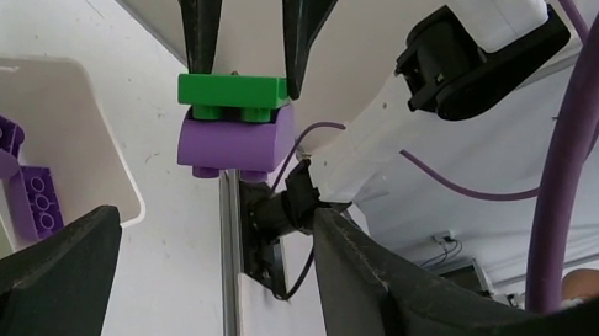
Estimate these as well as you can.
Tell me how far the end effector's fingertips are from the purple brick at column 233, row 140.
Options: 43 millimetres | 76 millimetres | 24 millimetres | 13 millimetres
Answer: 24 millimetres
